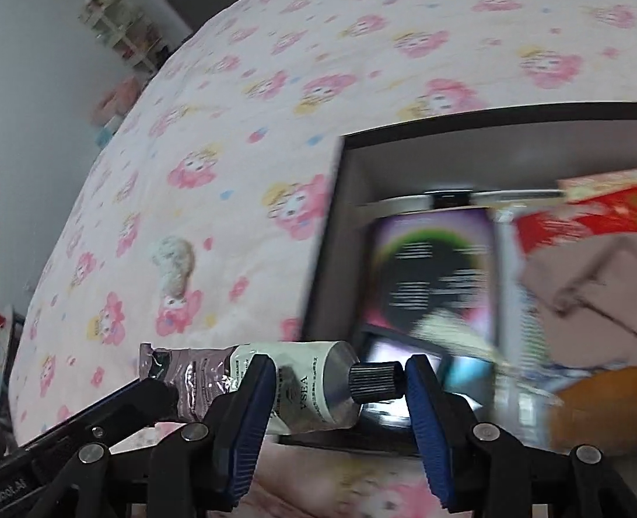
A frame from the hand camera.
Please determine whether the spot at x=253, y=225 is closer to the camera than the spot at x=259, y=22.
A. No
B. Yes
B. Yes
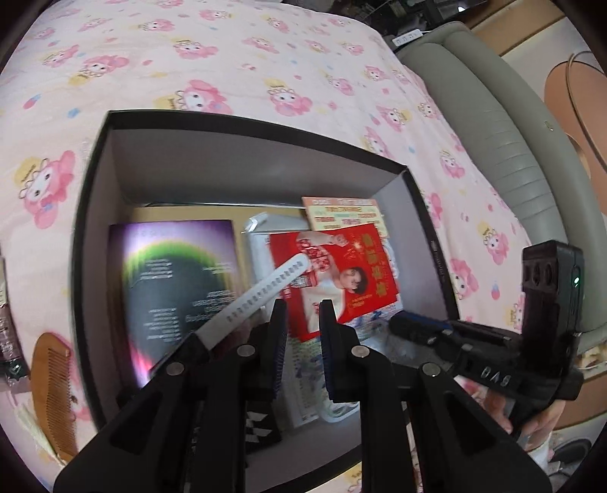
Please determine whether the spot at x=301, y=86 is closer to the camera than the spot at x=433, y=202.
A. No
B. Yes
B. Yes
